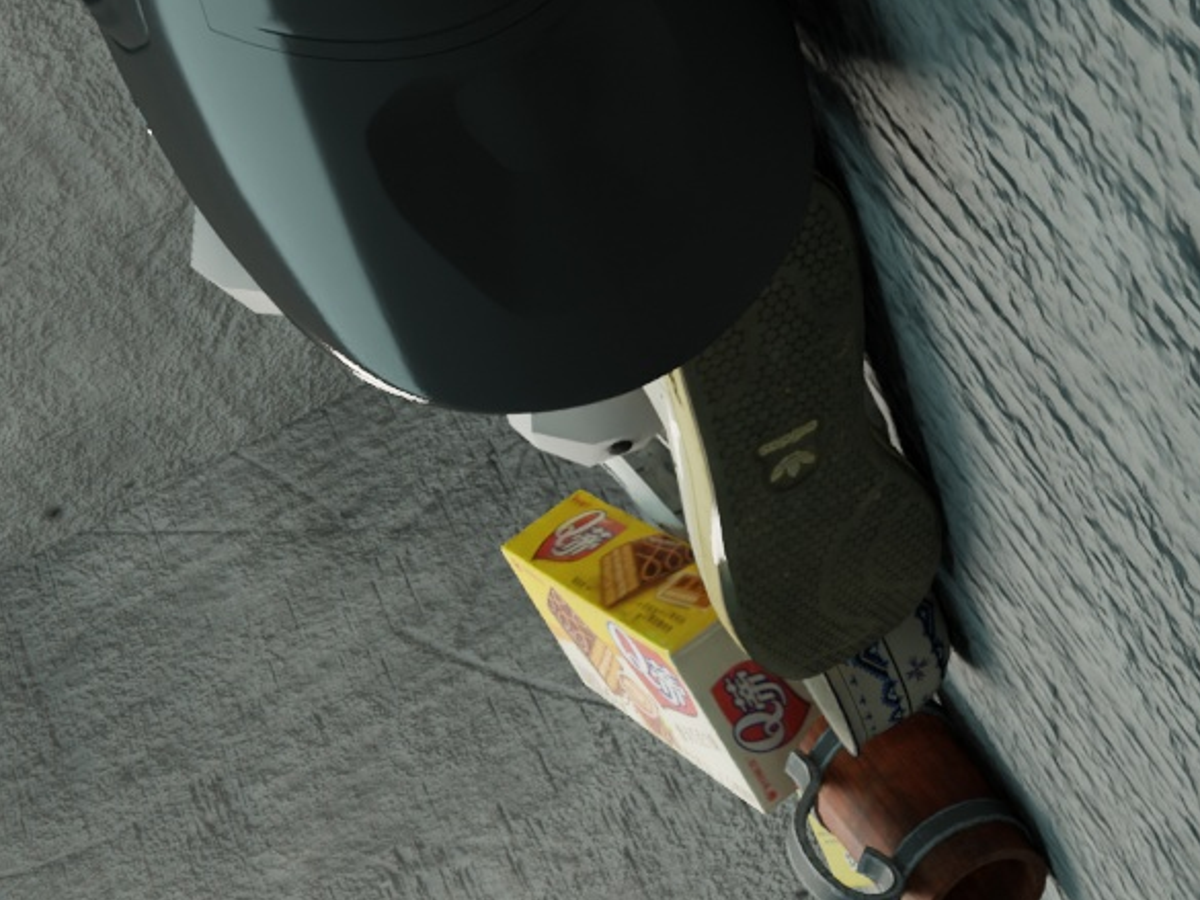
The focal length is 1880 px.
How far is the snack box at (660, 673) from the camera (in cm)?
101.4
